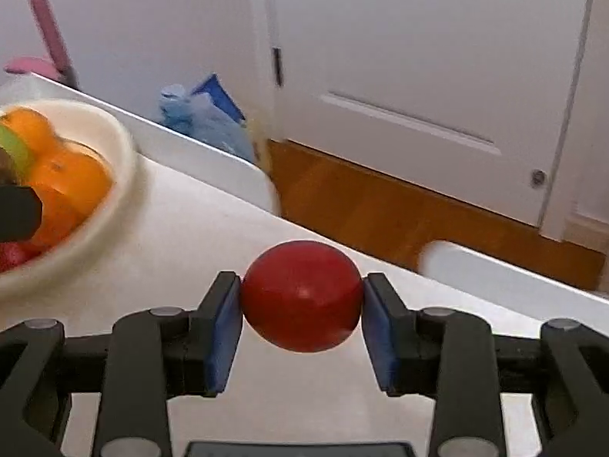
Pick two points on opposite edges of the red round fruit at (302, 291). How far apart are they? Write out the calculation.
True size ≈ 2.7 cm
Edges: (302, 241), (302, 351)
Size in pixels = 351 - 241 = 110 px
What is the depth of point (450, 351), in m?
0.085
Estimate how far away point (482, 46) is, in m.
1.178
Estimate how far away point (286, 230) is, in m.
0.359
